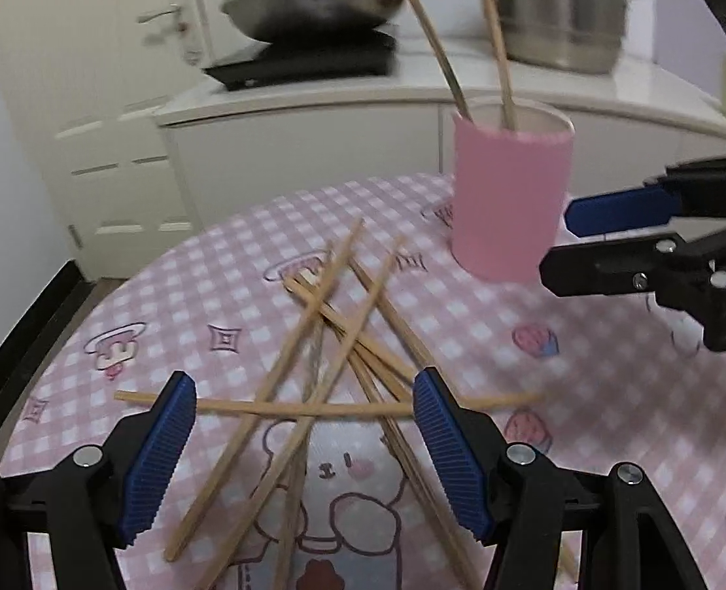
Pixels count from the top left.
### Pixel (273,90) is how far from the camera, in m? Roughly is fine.
About 0.48 m

### Which lies at a shorter distance from the camera: pixel (180,239) or pixel (579,562)?
Pixel (579,562)

### What distance separates pixel (273,90) from pixel (480,6), in m? Roughly is fine.
About 0.60 m

### What's the range from the camera to pixel (480,6), in m? Roughly is fine.
About 0.72 m

### How far is pixel (171,240) located from pixel (488,521), in m? Roughly is fine.
About 1.42 m

### Give me the depth of pixel (373,589). Report lengths in m. Roughly is fine.
About 0.14 m

### Depth estimate for pixel (488,521), please. Report lengths in m. Roughly is fine.
About 0.07 m

